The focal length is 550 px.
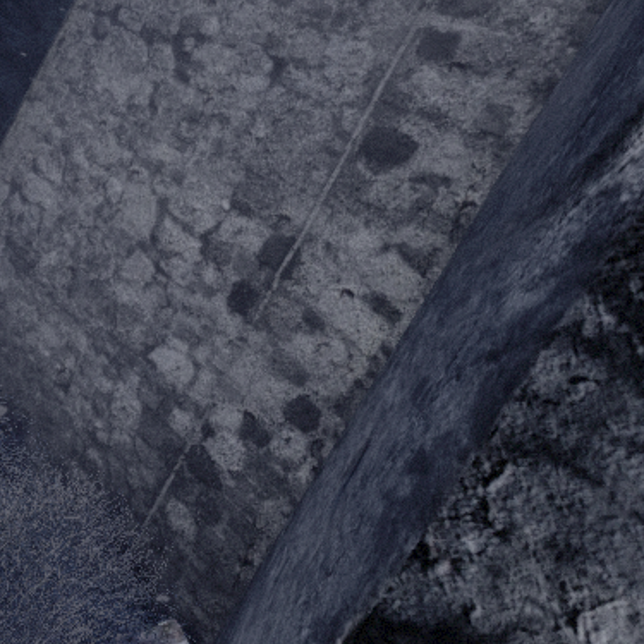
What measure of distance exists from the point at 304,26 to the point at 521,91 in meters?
1.32

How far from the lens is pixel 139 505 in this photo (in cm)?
275

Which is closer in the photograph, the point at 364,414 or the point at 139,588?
the point at 364,414

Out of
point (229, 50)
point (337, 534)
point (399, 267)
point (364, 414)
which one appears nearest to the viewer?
point (337, 534)

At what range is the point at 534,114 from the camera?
2.27 metres

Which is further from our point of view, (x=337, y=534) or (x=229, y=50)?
(x=229, y=50)

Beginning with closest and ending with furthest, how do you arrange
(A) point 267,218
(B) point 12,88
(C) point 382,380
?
1. (C) point 382,380
2. (A) point 267,218
3. (B) point 12,88

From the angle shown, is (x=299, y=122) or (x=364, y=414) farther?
(x=299, y=122)

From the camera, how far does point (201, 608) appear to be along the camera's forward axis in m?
2.36

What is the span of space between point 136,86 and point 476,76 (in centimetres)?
227

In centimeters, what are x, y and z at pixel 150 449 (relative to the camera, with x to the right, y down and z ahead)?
(-88, 67, 283)

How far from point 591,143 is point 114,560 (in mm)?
2472

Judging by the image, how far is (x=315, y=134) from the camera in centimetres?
287

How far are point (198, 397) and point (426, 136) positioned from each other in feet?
5.27

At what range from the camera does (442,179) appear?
2.40 meters

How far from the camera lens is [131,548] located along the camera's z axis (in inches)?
106

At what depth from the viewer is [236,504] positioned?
244 cm

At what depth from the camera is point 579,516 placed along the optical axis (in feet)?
1.90

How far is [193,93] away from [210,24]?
1.41 feet

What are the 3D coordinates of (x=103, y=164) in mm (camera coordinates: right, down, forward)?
(-1353, -948, 3753)

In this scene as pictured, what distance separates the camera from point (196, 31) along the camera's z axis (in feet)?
11.9

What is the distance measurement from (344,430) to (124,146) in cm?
245

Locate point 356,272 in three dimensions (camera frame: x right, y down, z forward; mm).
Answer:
(158, -202, 2488)
